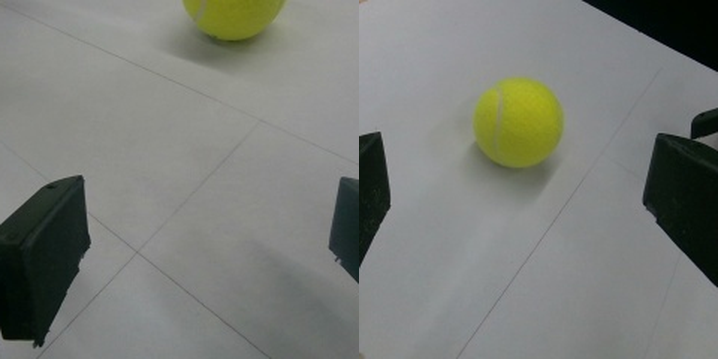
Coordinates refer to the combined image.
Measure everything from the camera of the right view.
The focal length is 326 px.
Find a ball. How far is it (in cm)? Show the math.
Location: (518, 122)
Edges: (473, 123), (563, 123)
Apparent size = 563 - 473 = 90 px
Physical size ≈ 6.4 cm
Depth = focal length × physical size / apparent size = 326 × 6.4 / 90 = 23.2 cm
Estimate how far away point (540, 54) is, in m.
0.370
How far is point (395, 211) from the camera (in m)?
0.221
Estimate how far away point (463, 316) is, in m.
0.191
